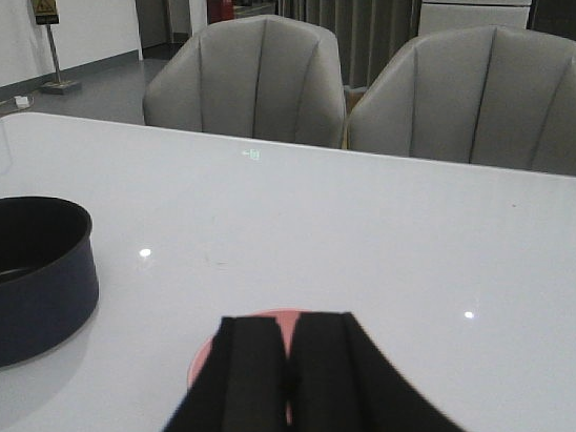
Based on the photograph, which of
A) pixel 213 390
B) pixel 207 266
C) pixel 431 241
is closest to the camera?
pixel 213 390

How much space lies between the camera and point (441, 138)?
110.6cm

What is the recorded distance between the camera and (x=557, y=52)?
99.9 centimetres

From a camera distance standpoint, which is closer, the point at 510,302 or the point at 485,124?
the point at 510,302

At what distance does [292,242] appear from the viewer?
623 millimetres

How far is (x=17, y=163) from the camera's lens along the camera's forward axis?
847mm

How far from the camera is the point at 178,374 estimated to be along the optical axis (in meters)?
0.431

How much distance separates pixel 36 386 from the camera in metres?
0.420

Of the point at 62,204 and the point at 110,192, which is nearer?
the point at 62,204

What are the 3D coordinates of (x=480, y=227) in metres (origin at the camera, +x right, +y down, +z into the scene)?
(0.239, 0.014, 0.652)

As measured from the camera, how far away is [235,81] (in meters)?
1.237

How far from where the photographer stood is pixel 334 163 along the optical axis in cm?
84.3

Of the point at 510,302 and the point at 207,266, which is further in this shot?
the point at 207,266

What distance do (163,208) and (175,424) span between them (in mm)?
642

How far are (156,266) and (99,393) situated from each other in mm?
183

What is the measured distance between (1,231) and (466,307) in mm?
479

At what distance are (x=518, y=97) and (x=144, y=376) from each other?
2.973 feet

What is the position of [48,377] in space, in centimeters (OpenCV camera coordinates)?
(-19.8, 13.4, 42.8)

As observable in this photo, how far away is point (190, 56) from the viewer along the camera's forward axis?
3.998 feet

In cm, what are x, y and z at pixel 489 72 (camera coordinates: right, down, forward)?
(40.9, -29.3, 106.9)

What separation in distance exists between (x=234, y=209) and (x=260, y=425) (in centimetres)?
62.1

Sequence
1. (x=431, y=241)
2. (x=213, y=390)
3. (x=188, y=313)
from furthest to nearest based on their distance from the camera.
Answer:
(x=431, y=241) → (x=188, y=313) → (x=213, y=390)

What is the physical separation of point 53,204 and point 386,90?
74.4 cm
